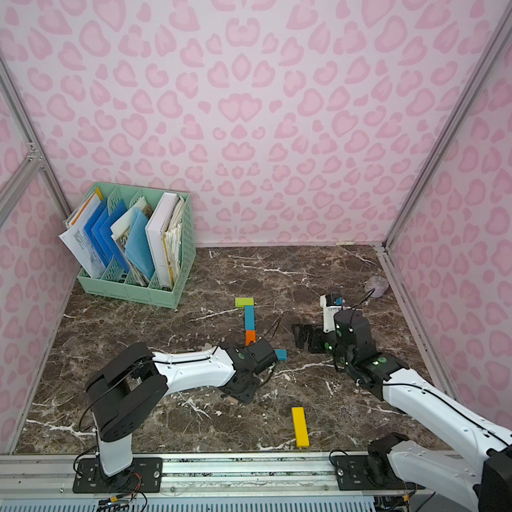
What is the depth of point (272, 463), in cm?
78.1
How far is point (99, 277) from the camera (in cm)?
103.5
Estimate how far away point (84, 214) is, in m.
0.983
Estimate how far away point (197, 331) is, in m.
1.001
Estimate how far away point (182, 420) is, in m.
0.834
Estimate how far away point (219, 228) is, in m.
1.221
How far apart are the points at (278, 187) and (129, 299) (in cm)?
63.1
